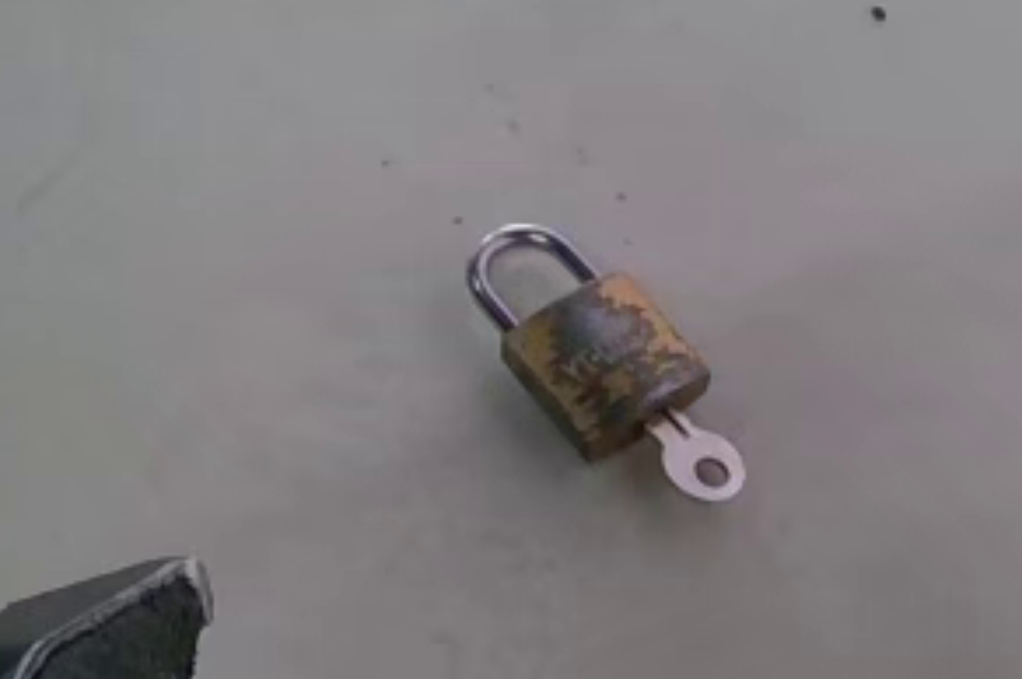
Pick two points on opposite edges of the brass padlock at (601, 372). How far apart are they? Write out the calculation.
Real size ≈ 2.4 cm
Edge pixels: (549, 417), (664, 320)
Apparent size = √((664 - 549)² + (417 - 320)²) = 150 px
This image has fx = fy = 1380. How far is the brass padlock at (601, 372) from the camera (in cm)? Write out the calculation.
Distance from the camera = focal length · real size / apparent size = 1380 · 2.4 / 150 = 22.1 cm
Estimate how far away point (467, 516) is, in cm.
21.4
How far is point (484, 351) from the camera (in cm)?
22.8
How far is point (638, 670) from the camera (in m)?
0.202
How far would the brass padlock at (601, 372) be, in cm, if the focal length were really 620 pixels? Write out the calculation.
Distance from the camera = focal length · real size / apparent size = 620 · 2.4 / 150 = 9.9 cm
